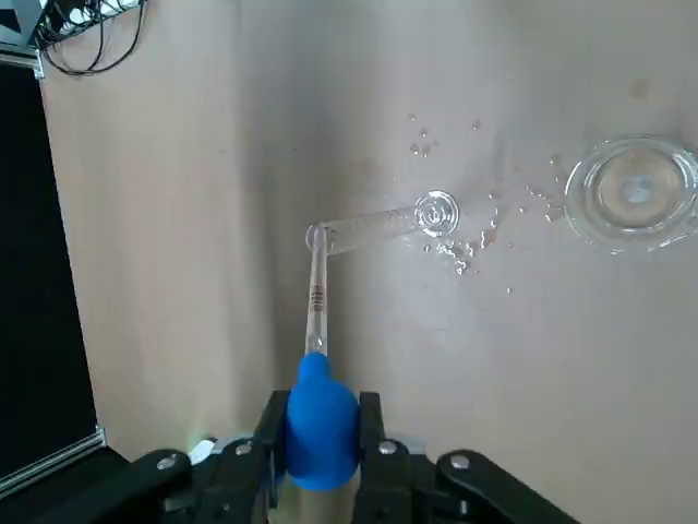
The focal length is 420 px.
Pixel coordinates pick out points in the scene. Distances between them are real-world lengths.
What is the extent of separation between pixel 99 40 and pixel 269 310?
0.749 m

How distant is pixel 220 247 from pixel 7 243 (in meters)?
0.812

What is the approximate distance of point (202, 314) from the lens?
2.993ft

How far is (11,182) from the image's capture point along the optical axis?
118.7 cm

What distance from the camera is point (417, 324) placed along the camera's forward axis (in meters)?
0.599

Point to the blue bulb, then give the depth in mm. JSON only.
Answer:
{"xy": [321, 418], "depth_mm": 130}

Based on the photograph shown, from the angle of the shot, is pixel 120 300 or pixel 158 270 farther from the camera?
pixel 120 300

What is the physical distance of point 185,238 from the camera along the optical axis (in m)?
0.894

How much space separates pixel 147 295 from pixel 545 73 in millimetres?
966

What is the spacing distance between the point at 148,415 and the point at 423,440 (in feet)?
2.864

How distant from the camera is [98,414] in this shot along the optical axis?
1.385 meters

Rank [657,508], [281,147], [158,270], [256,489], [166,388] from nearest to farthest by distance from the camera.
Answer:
[256,489] < [657,508] < [281,147] < [158,270] < [166,388]

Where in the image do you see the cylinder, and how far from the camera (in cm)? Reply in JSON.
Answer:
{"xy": [372, 224], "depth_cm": 41.2}

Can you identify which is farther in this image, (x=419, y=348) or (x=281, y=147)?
(x=281, y=147)

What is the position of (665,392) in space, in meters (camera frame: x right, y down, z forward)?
(0.328, 0.134, 0.436)

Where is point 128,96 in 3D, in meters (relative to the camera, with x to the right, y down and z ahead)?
(-0.491, -0.369, 0.926)

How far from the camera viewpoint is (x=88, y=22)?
96.3 cm

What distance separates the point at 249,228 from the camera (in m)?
0.771

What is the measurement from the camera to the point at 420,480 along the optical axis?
101 mm
